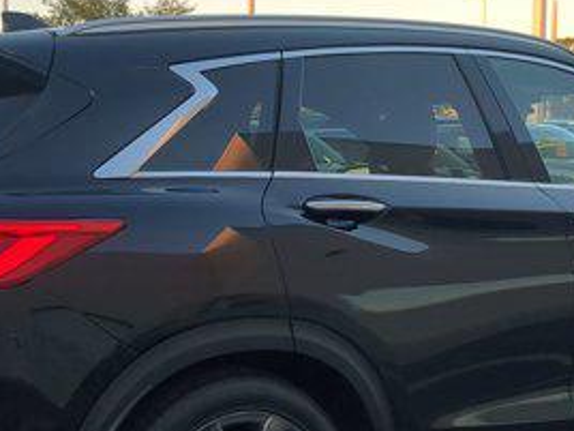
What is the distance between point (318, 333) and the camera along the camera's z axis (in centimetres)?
341

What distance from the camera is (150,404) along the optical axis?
3170 millimetres

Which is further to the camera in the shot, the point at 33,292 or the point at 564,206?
the point at 564,206

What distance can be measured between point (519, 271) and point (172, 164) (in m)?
1.16

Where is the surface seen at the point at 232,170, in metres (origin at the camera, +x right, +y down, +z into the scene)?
(-0.14, -0.12, 3.43)

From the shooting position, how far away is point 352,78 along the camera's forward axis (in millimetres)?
3807

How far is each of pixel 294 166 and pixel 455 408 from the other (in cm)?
85

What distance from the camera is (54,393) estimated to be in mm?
2996

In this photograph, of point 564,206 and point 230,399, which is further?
point 564,206

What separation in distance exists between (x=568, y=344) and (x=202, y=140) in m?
1.36

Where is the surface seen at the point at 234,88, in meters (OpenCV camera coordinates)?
(-0.14, -0.34, 3.55)

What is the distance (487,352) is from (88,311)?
1.30 m

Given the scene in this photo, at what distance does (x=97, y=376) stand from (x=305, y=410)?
2.03ft

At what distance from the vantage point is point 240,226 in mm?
3325

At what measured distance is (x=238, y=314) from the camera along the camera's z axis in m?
3.26

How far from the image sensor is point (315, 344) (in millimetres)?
3402

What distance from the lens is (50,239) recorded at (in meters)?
3.03

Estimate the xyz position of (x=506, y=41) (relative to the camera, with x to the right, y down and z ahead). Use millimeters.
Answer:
(709, -558, 4238)

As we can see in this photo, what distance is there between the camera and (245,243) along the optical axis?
3315 millimetres

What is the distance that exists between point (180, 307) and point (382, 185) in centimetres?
78
